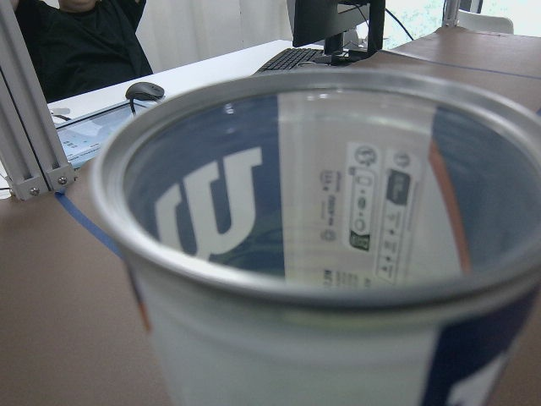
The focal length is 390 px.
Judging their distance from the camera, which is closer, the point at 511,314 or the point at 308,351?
the point at 308,351

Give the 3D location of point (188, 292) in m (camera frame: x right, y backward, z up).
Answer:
(-0.018, -0.085, -0.019)

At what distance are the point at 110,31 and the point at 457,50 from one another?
1.183 metres

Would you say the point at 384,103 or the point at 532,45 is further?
the point at 532,45

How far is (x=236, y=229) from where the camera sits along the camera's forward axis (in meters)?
0.169

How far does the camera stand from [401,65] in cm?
86.8

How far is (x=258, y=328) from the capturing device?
8.3 centimetres

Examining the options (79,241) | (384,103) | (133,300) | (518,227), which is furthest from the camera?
(79,241)

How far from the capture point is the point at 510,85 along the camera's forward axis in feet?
2.400

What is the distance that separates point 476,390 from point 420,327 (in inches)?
1.64

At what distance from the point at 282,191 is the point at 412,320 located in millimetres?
99

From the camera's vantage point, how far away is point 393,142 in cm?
16.2

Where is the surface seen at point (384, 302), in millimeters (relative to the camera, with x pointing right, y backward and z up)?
(24, -81, -20)

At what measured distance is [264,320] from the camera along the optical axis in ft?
0.268

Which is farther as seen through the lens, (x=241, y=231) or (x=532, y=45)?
(x=532, y=45)

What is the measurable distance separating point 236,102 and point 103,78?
1.463m

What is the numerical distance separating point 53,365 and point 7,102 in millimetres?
284

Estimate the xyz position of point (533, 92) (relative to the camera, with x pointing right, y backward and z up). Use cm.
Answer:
(46.6, -69.1, 19.8)

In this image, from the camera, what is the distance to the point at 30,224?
422 millimetres

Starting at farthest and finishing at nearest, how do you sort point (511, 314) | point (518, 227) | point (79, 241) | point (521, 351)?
point (79, 241) → point (521, 351) → point (518, 227) → point (511, 314)

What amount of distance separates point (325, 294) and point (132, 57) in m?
1.624

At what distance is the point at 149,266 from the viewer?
8.8 cm

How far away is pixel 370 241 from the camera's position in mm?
183
